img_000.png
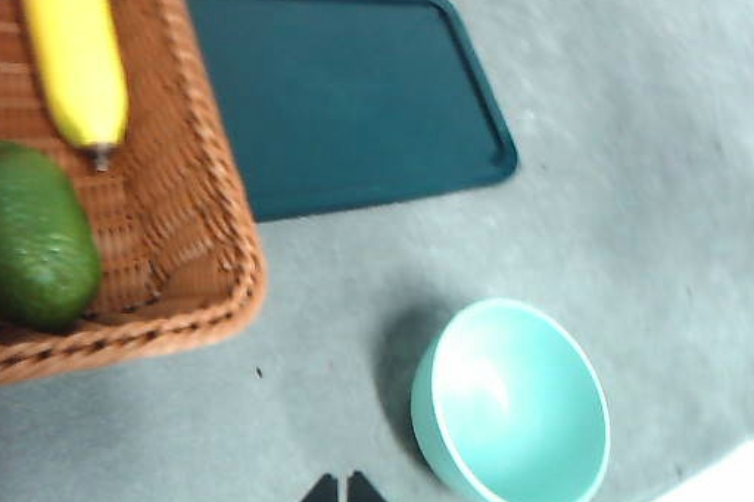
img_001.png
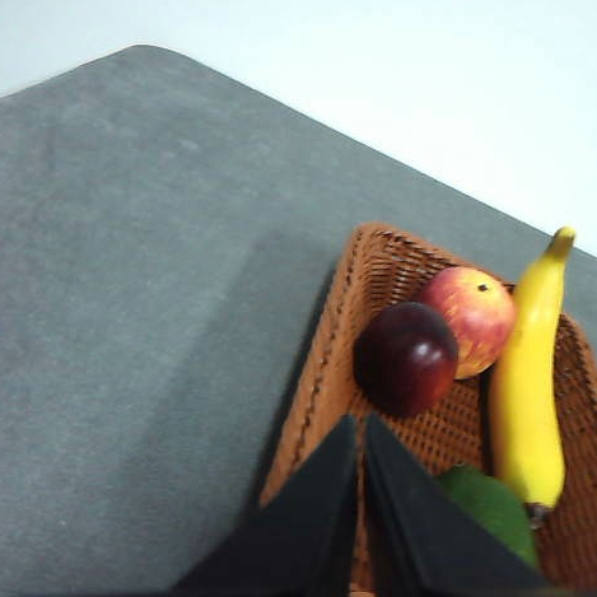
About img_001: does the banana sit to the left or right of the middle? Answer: right
